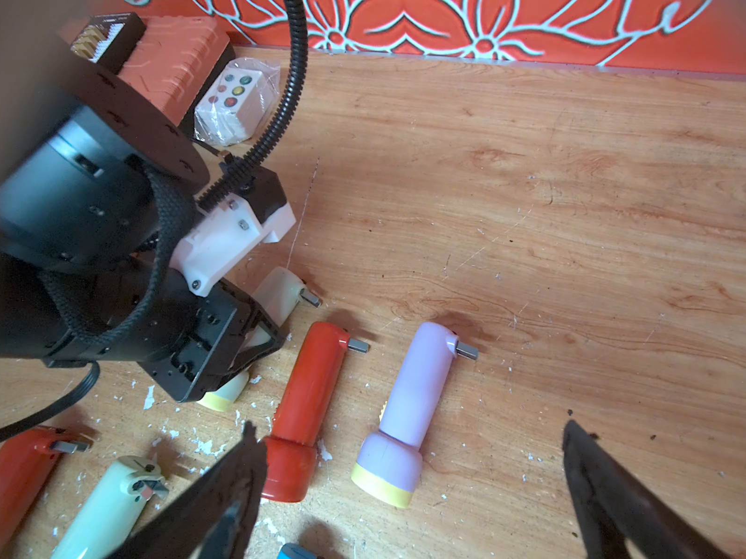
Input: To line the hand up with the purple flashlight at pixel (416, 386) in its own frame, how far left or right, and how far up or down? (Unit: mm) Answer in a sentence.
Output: Move 1 mm right and 92 mm down.
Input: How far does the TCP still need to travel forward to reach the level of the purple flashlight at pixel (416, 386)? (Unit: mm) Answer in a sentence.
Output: It's 116 mm.
